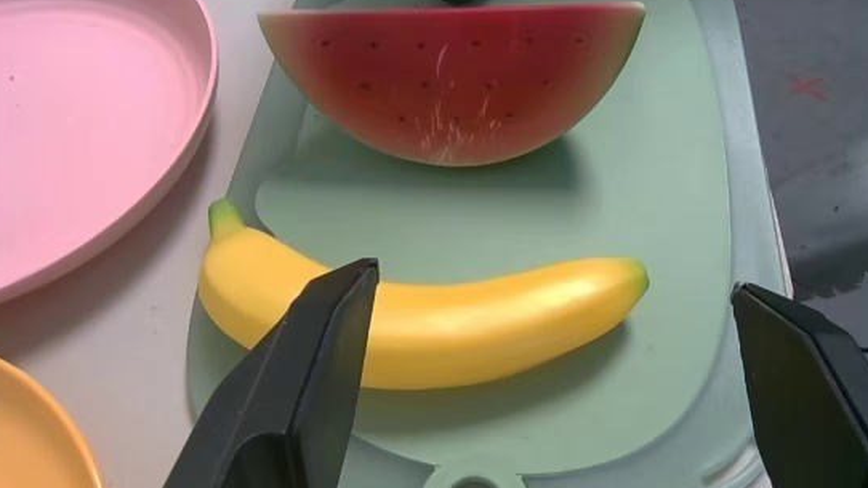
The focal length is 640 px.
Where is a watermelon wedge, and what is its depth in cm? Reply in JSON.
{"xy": [447, 85], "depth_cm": 20.9}
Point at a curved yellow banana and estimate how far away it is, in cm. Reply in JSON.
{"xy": [441, 336], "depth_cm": 18.3}
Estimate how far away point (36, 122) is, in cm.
25.3
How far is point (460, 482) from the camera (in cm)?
18.4
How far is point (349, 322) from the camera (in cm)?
11.0
